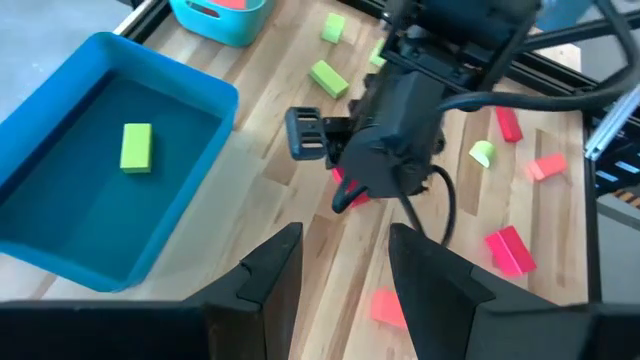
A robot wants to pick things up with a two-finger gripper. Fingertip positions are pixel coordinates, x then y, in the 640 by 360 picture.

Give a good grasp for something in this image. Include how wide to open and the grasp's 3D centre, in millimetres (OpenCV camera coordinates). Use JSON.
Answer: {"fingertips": [[307, 64], [351, 98]], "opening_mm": 88, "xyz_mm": [11, -158, 503]}

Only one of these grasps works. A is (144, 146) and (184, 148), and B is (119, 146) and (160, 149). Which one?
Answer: B

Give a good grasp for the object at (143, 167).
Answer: [[116, 151], [162, 151]]

